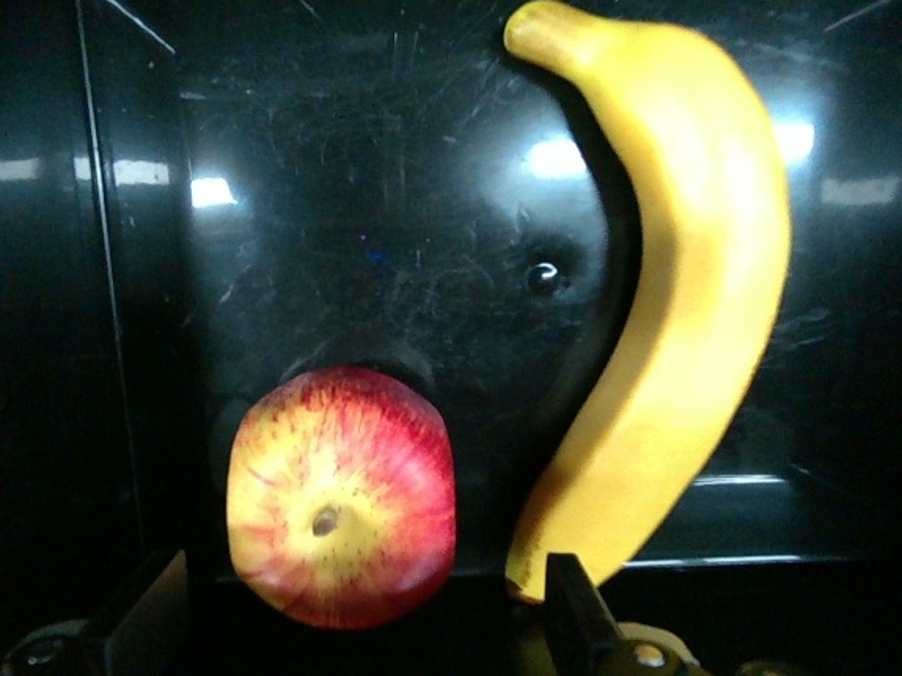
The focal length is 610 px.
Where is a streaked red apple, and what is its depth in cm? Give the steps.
Location: (340, 499)
Opposite edges: (227, 498), (454, 498)
Span in the image = 454 - 227 = 227 px
Real span: about 5.8 cm
Distance from the camera = focal length * real span / span in the image = 610 * 5.8 / 227 = 15.6 cm
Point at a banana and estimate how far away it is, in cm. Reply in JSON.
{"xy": [682, 286], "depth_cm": 17.1}
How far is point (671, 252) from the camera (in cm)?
17.4
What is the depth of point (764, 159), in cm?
16.5
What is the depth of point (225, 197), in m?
0.20
